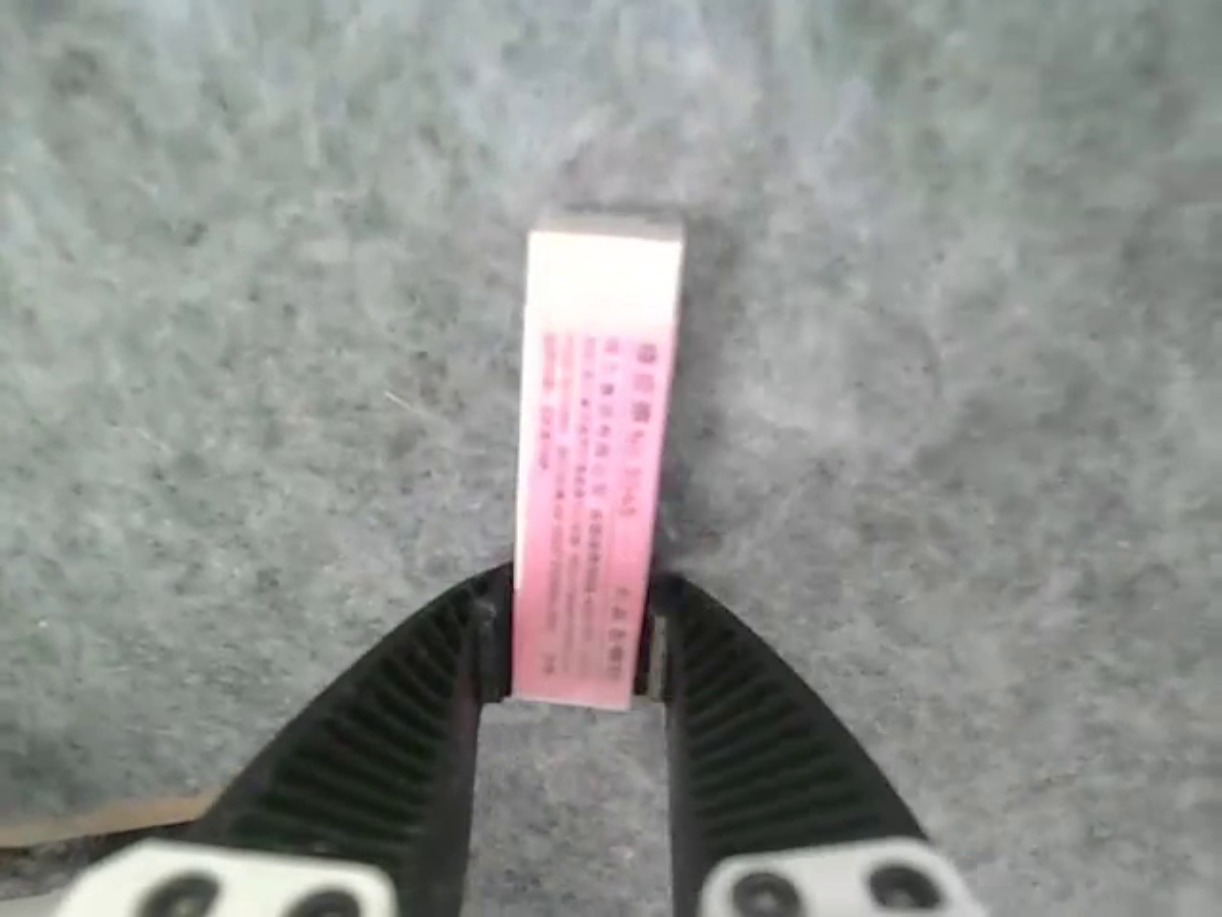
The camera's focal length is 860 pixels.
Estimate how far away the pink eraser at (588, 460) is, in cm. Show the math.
Actual size ≈ 1.7 cm
Edge pixels: (519, 456), (659, 466)
Size in the image = √((659 − 519)² + (466 − 456)²) = 140 px
Distance from the camera = focal length × actual size ÷ size in the image = 860 × 1.7 ÷ 140 = 10.4 cm
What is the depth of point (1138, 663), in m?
0.127
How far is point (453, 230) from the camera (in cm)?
10.3
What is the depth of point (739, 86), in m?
0.095
